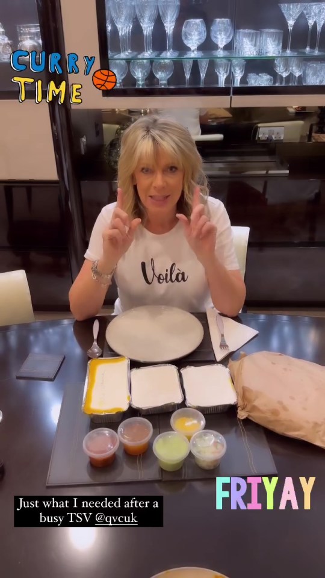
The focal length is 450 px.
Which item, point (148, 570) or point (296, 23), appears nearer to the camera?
point (148, 570)

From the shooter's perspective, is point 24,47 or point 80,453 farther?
point 24,47

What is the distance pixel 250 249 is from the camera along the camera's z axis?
8.82ft

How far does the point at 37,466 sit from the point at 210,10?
2.42m

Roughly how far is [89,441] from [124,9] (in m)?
2.26

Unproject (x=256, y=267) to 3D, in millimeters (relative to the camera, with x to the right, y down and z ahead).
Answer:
(573, -130, 2730)

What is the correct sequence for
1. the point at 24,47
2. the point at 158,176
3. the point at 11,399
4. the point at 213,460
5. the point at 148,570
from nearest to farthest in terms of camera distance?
1. the point at 148,570
2. the point at 213,460
3. the point at 11,399
4. the point at 158,176
5. the point at 24,47

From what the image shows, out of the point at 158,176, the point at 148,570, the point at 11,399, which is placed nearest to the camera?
the point at 148,570

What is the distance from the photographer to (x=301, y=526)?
2.58 feet

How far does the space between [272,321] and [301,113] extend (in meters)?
1.86

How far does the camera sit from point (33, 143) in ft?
8.07

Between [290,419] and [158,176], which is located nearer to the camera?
[290,419]

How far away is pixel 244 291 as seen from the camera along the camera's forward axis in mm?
1462

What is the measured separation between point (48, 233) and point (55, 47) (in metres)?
0.99

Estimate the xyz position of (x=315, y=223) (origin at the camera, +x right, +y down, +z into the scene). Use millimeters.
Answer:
(901, -386, 2648)

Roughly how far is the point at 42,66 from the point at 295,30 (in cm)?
139

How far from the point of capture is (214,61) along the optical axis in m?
2.44

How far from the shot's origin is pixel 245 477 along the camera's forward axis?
34.4 inches

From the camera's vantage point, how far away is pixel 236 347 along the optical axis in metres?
1.24

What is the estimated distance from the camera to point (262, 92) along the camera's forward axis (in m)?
2.37

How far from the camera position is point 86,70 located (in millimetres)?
2340

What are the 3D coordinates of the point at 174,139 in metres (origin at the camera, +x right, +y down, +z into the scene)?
(0.04, -0.47, 1.40)

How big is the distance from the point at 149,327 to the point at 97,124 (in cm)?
186
